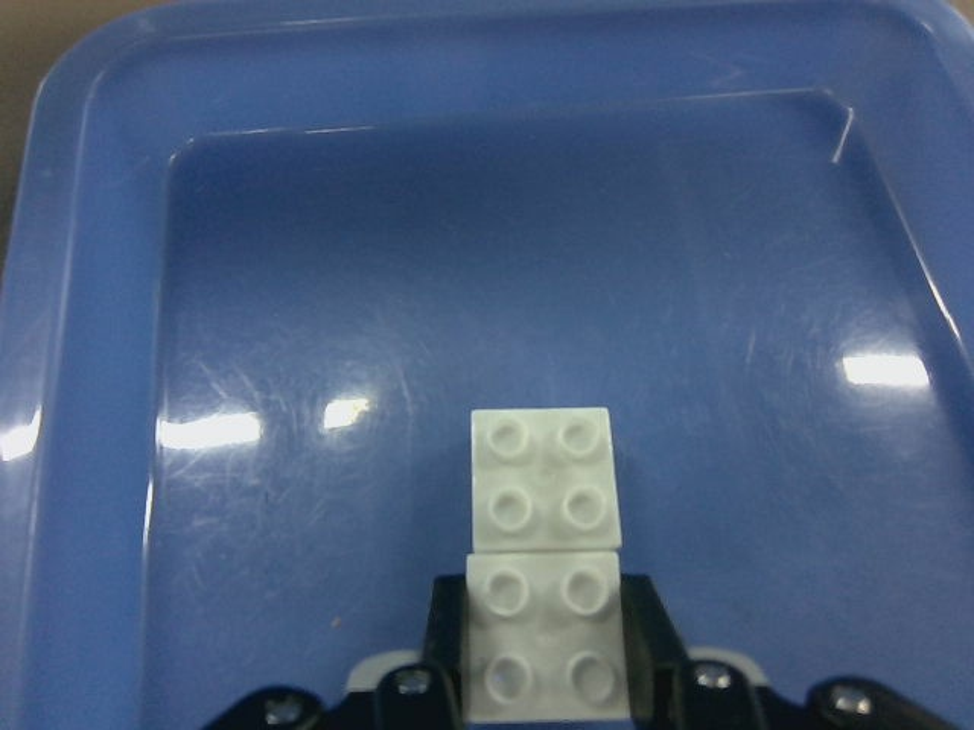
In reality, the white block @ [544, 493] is 31 millimetres wide.
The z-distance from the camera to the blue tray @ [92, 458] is 158 millimetres.
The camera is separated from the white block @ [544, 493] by 153 millimetres.
